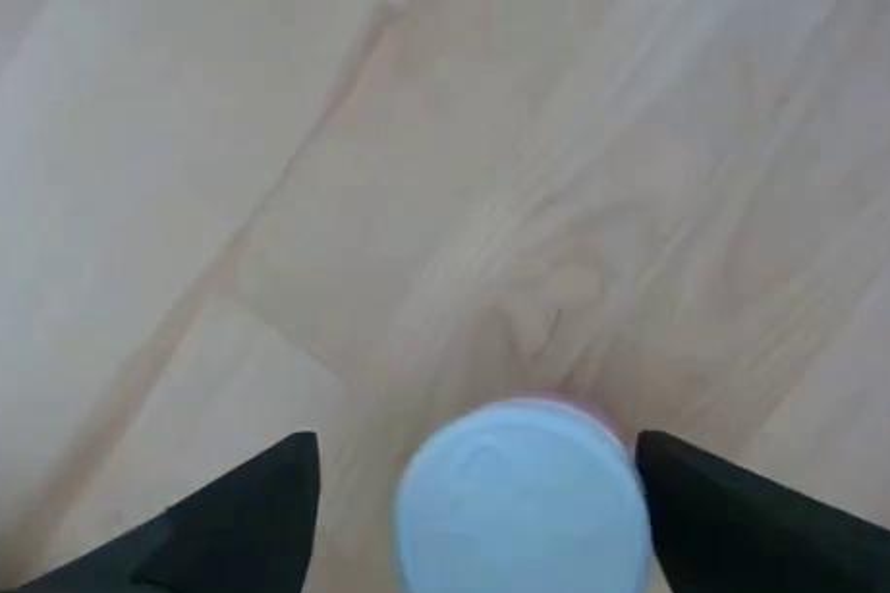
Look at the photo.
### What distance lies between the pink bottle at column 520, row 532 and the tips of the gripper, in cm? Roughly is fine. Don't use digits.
Two centimetres.

